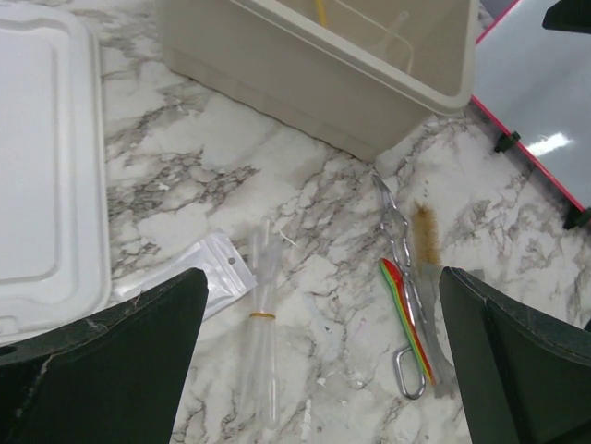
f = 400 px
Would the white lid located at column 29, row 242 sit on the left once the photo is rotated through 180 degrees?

No.

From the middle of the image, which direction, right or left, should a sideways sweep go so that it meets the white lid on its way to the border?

Left.

